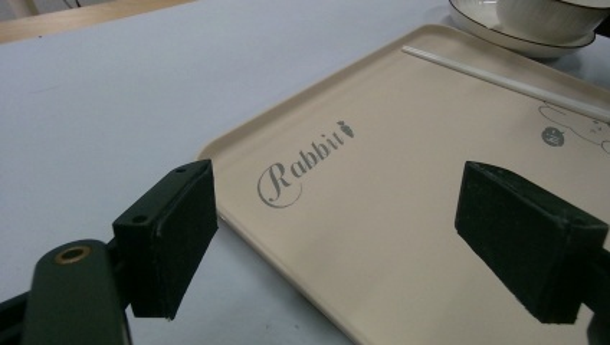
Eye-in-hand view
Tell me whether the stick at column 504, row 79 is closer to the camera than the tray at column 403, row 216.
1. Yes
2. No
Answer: 2. No
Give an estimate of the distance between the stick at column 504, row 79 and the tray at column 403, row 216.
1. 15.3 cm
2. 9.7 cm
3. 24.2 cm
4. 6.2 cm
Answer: 3. 24.2 cm
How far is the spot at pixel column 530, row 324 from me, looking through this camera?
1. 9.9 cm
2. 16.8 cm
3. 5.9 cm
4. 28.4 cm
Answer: 2. 16.8 cm
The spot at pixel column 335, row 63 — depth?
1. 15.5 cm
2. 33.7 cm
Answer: 2. 33.7 cm
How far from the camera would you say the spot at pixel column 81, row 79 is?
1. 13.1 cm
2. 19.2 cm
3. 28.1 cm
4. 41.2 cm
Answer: 3. 28.1 cm
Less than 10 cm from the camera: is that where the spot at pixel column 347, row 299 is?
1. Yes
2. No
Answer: 2. No
